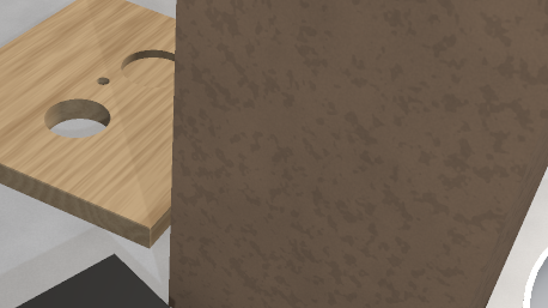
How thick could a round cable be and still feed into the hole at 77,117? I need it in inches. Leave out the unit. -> 1
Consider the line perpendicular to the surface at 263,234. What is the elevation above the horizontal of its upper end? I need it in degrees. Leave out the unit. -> 0
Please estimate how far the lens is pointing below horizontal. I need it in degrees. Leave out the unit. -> 40
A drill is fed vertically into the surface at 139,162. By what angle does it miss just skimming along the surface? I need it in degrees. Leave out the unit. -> 90
